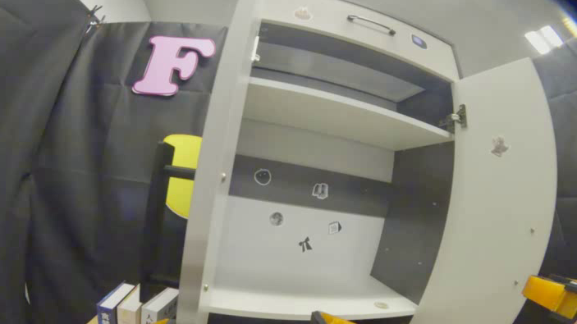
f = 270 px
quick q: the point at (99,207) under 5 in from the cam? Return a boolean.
false

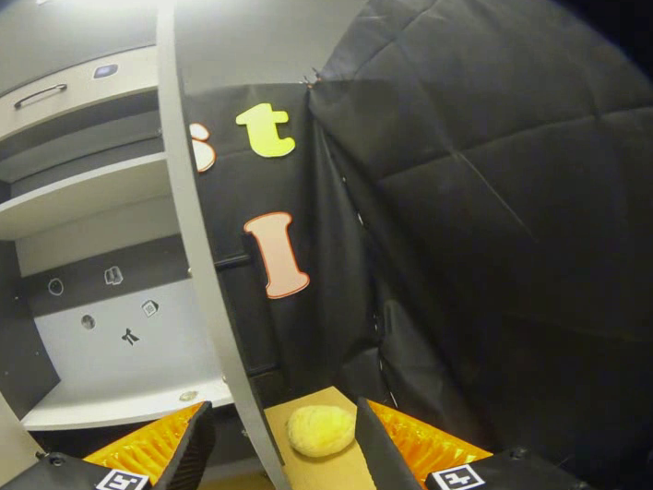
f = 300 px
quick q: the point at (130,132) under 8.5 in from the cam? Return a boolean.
false

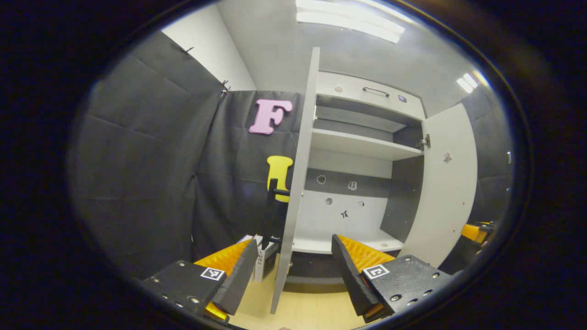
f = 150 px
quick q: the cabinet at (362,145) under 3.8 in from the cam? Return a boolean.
false

